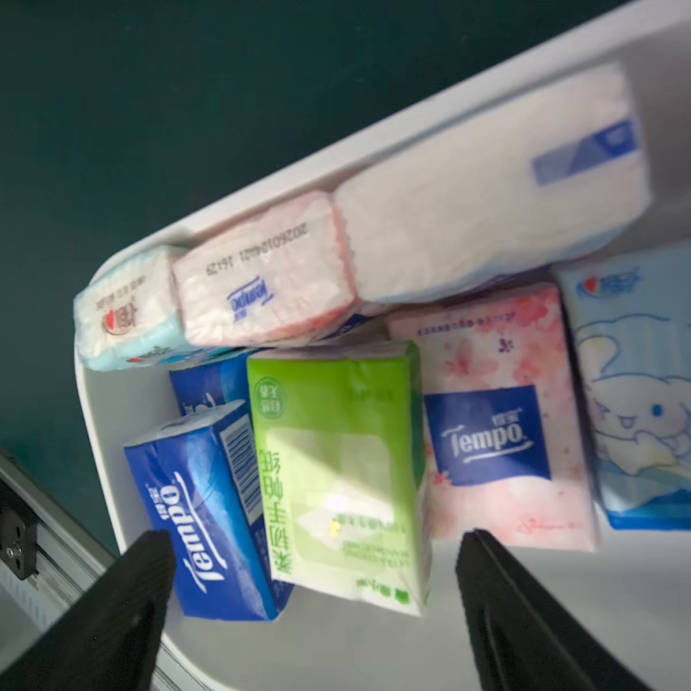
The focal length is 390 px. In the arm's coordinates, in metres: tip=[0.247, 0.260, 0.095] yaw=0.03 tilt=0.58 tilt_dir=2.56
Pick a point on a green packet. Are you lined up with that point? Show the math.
Green packet: at (334, 473)
Going straight down, the gripper lands at: (355, 513)
Error right in the image ≈ -0.007 m
Error up in the image ≈ 0.010 m
Image right, in the arm's axes = (cos(yaw), sin(yaw)) = (cos(0.03), sin(0.03)) = (1.000, 0.030)
Image up, in the arm's axes = (-sin(yaw), cos(yaw)) = (-0.030, 1.000)
Move = error right · image right + error up · image up = -0.007 · (1.000, 0.030) + 0.010 · (-0.030, 1.000) = (-0.007, 0.010) m
Goal = tip + move = (0.247, 0.260) + (-0.007, 0.010) = (0.240, 0.270) m
Distance to move = √((-0.007)² + 0.010²) = 0.012 m
Lined up (within 0.02 m)? 0.012 < 0.02, so yes
